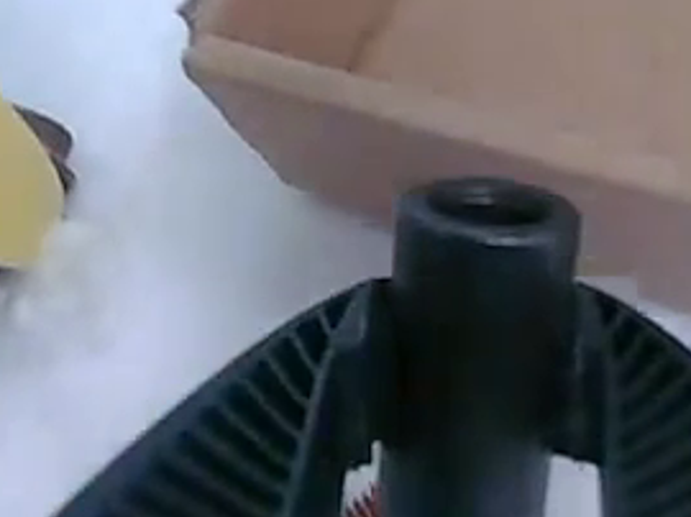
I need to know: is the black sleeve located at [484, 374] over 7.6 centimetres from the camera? Yes.
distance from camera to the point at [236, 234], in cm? 20.4
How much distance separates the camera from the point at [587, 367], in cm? 11.7
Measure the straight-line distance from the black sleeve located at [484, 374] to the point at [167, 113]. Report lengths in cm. 12.0
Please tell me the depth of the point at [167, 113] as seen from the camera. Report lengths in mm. 220
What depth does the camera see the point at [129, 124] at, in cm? 22.2
